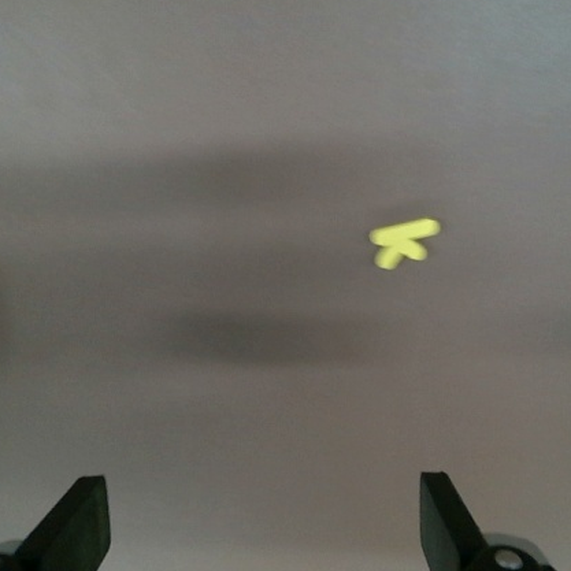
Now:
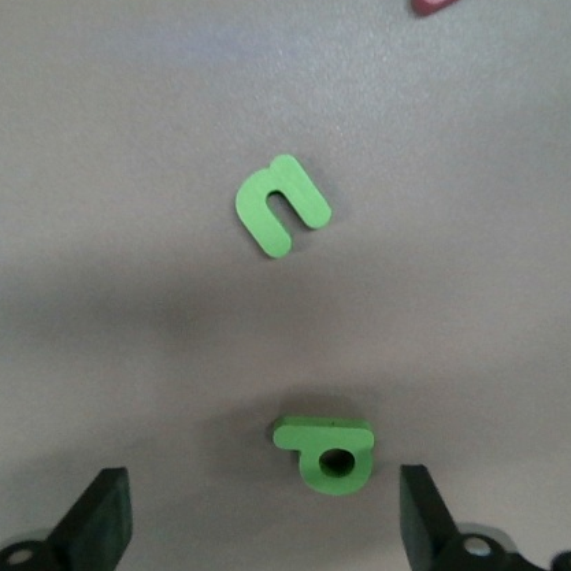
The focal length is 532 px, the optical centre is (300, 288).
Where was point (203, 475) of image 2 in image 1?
[547, 448]
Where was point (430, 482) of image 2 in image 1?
on the gripper
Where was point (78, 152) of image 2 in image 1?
[555, 275]
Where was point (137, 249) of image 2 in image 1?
[565, 329]
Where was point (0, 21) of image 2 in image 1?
[543, 202]
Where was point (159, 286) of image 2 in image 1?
[568, 350]
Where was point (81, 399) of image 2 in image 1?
[499, 394]
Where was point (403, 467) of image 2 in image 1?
on the gripper
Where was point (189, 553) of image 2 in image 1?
[521, 485]
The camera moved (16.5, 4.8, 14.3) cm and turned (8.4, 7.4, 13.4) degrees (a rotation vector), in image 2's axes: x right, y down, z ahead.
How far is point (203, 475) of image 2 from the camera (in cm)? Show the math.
In image 1: (547, 448)
Lens distortion: small
With the camera's turn undone = (547, 448) rotated by (-8.4, -7.4, -13.4) degrees = (516, 471)
Disparity in x = 516 - 203 = 313 px
Pixels from centre = 516 - 300 = 216 px
Depth = (focal length * move right - pixels from centre * move ahead) / disparity = (532 * 16.5 - 216 * 14.3) / 313 = (8778 - 3088.8) / 313 = 5689.2 / 313 = 18.2 cm
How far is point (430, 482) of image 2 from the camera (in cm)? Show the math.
In image 1: it moves with the camera, so can't triangulate
Depth by eye: about 13.8 cm
